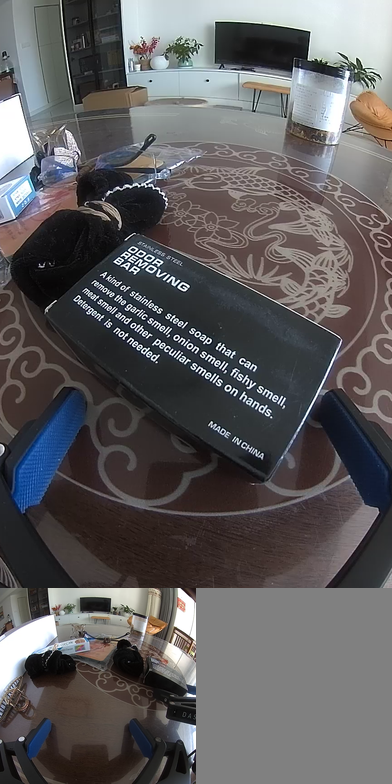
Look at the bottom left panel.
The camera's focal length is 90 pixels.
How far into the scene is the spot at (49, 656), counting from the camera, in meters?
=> 0.137 m
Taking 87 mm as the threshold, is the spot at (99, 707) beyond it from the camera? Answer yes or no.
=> Yes
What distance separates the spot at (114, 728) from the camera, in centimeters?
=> 11.1 cm
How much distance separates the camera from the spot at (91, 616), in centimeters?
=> 212.4 cm
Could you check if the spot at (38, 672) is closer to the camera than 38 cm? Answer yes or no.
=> Yes
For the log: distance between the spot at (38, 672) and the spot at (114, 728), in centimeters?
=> 16.7 cm
